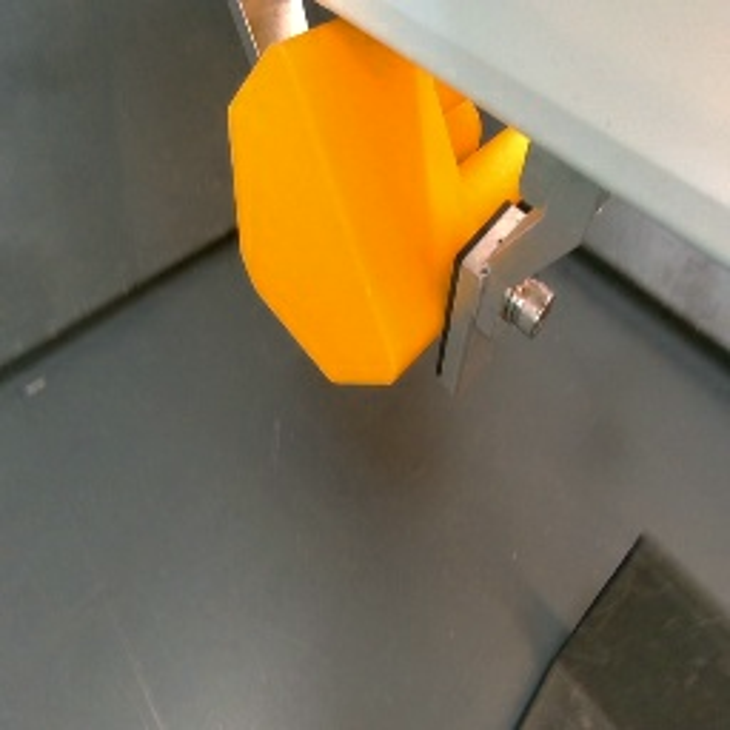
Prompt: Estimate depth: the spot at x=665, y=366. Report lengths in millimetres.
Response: Roughly 213 mm from the viewpoint.

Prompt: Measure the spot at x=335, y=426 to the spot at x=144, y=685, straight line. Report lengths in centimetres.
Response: Just about 9.5 cm.

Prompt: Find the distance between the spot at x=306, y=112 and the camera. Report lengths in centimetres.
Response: Estimated at 10.4 cm.

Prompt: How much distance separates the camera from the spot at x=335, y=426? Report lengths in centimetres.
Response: 18.9 cm or so.

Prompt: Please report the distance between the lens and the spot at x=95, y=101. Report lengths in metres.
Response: Estimated at 0.201 m.

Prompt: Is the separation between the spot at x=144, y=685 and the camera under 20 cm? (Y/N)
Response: Y

